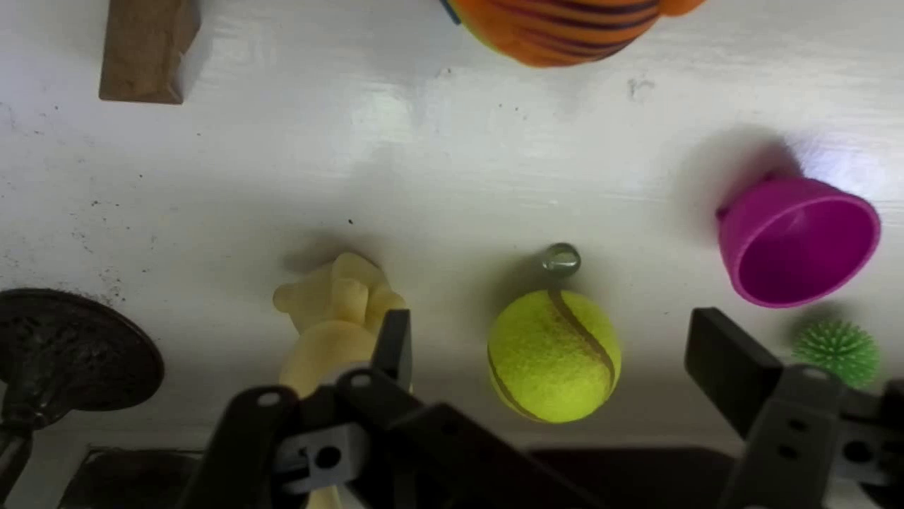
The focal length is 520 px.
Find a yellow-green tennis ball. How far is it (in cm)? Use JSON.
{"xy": [554, 352], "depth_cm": 22.6}
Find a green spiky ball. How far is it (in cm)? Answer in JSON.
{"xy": [833, 347], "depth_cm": 27.3}
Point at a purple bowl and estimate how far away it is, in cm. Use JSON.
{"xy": [799, 228], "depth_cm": 24.3}
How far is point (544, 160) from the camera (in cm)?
22.5
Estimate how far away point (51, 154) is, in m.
0.216
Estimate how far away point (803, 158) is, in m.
0.228
